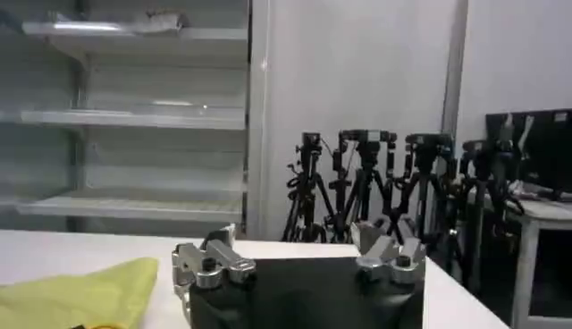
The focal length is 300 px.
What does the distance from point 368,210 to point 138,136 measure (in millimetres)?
1195

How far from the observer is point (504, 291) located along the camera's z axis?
4.283 feet

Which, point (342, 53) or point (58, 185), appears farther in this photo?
point (342, 53)

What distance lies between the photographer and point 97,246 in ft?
2.08

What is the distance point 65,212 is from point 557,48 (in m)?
2.62

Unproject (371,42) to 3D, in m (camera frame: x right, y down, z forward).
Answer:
(0.465, -0.726, 1.678)

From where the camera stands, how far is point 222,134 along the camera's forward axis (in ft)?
4.94

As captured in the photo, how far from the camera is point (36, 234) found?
68.0 cm

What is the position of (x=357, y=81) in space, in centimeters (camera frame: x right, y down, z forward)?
(39.2, -50.7, 169.8)

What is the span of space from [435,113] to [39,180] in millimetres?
2039

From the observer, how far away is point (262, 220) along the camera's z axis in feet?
5.60

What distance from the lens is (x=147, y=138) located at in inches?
59.28

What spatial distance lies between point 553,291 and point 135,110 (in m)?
2.19

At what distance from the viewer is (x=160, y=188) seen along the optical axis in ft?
4.98

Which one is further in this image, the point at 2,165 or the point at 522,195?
the point at 522,195

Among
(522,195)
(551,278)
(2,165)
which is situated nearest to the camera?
(2,165)

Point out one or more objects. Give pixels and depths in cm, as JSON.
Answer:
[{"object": "shirt", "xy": [81, 294], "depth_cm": 42.0}]

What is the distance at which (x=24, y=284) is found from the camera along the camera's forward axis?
431 millimetres
